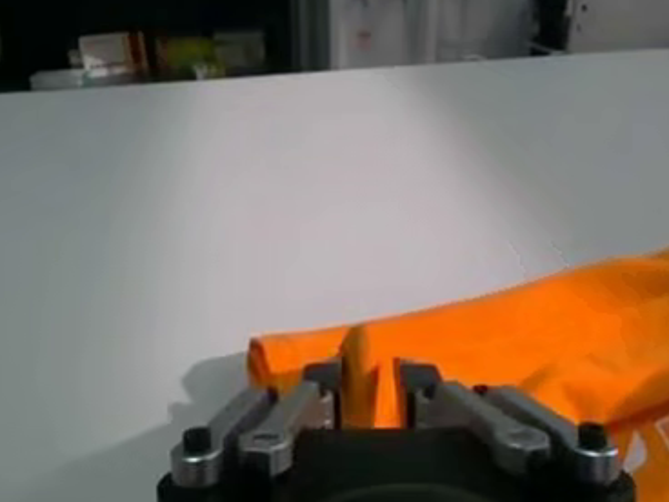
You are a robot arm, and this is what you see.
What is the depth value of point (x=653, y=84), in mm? About 611 mm from the camera.
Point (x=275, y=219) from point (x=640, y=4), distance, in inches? Best guess: 85.3 in.
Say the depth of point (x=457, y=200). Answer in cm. 42.3 cm.
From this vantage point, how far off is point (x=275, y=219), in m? 0.407 m.
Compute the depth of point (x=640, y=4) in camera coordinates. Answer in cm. 205.2 cm, roughly.
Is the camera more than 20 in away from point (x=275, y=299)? No
